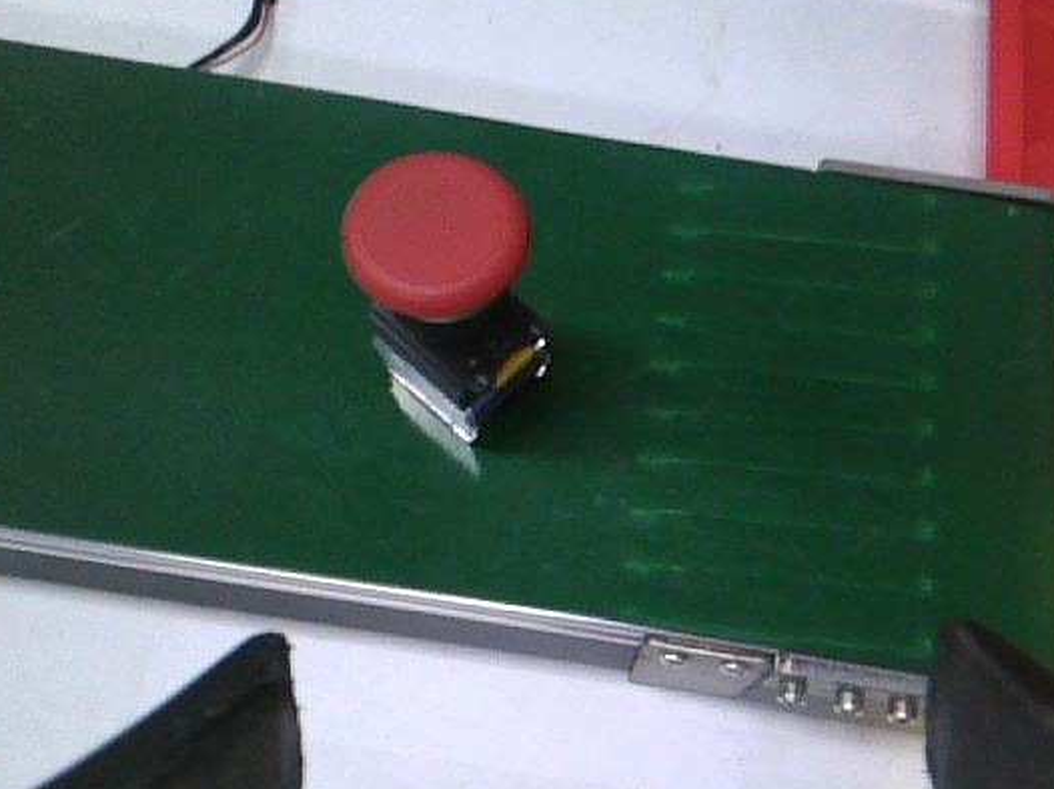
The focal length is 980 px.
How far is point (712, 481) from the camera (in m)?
0.265
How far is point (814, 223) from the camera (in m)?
0.296
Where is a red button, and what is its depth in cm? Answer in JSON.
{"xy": [437, 221], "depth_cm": 20.5}
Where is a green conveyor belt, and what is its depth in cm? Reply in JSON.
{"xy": [788, 437], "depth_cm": 27.1}
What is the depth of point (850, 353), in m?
0.281
